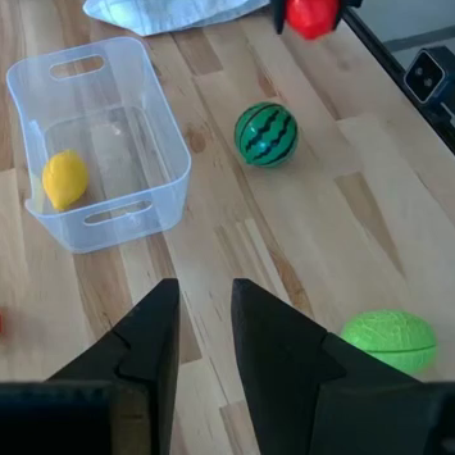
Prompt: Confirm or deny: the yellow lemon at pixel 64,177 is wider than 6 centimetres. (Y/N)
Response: N

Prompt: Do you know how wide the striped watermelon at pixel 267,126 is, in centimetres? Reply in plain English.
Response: Side to side, the width of the striped watermelon at pixel 267,126 is about 5.9 centimetres.

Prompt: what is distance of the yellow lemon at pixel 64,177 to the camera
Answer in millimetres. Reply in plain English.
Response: The camera is separated from the yellow lemon at pixel 64,177 by 393 millimetres.

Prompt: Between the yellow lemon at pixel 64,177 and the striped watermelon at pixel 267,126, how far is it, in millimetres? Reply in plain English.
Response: The actual distance between the striped watermelon at pixel 267,126 and the yellow lemon at pixel 64,177 is close to 198 millimetres.

